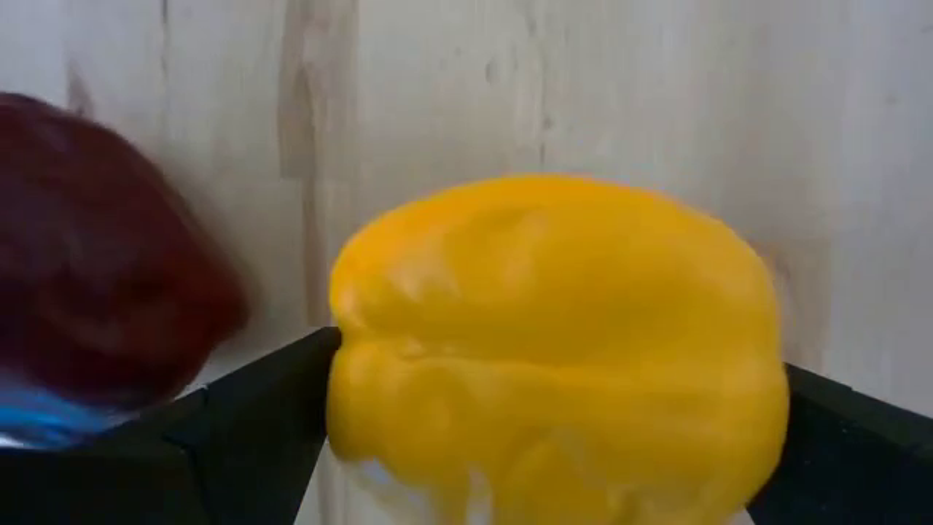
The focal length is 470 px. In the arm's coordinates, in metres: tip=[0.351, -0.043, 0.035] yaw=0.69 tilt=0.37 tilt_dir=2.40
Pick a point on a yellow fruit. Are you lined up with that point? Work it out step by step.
Yellow fruit: at (554, 350)
Where the gripper would land: (514, 349)
Offset right in the image ≈ 0.004 m
Offset up in the image ≈ 0.006 m
Image right, in the arm's axes = (cos(yaw), sin(yaw)) = (cos(0.69), sin(0.69)) = (0.771, 0.637)
Image up, in the arm's axes = (-sin(yaw), cos(yaw)) = (-0.637, 0.771)
Move = offset right · image right + offset up · image up = 0.004 · (0.771, 0.637) + 0.006 · (-0.637, 0.771) = (-0.001, 0.007) m
New position = tip + move = (0.351, -0.043) + (-0.001, 0.007) = (0.350, -0.036) m
Distance to move = √((-0.001)² + 0.007²) = 0.007 m
Lined up (within 0.02 m)? 0.007 < 0.02, so yes
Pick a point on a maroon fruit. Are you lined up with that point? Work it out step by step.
Maroon fruit: at (102, 263)
Where the gripper would land: (514, 349)
Offset right in the image ≈ -0.085 m
Offset up in the image ≈ 0.020 m
Image right, in the arm's axes = (cos(yaw), sin(yaw)) = (cos(0.69), sin(0.69)) = (0.771, 0.637)
Image up, in the arm's axes = (-sin(yaw), cos(yaw)) = (-0.637, 0.771)
Move = offset right · image right + offset up · image up = -0.085 · (0.771, 0.637) + 0.020 · (-0.637, 0.771) = (-0.078, -0.039) m
New position = tip + move = (0.351, -0.043) + (-0.078, -0.039) = (0.273, -0.082) m
Distance to move = √((-0.078)² + (-0.039)²) = 0.087 m
Lined up (within 0.02 m)? 0.087 ≥ 0.02, so no
